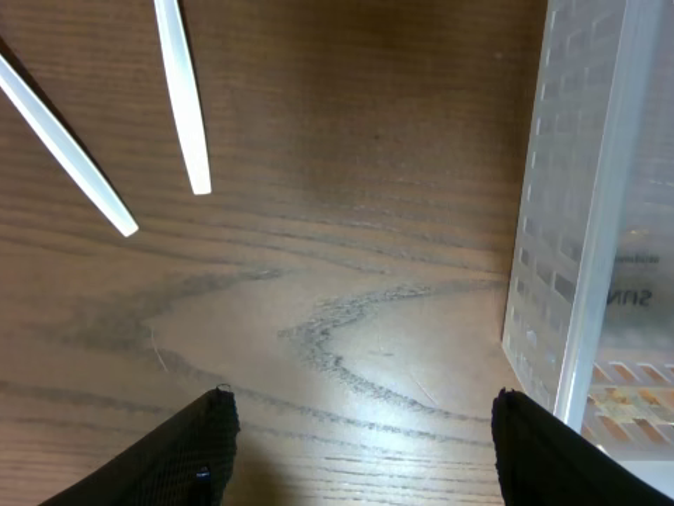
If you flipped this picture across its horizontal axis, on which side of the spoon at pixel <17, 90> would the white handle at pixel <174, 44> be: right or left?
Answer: right
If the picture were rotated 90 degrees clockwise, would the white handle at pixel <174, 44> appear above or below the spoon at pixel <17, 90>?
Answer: below
